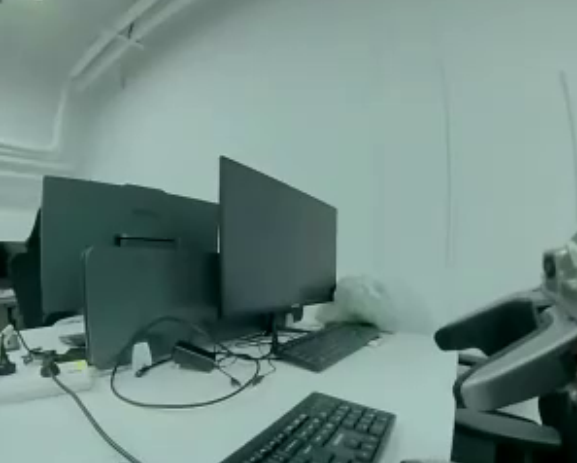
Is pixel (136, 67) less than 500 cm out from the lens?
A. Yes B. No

A

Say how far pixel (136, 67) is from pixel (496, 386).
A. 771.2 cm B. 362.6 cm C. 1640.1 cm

B

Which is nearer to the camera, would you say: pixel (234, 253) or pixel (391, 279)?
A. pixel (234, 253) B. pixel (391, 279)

A

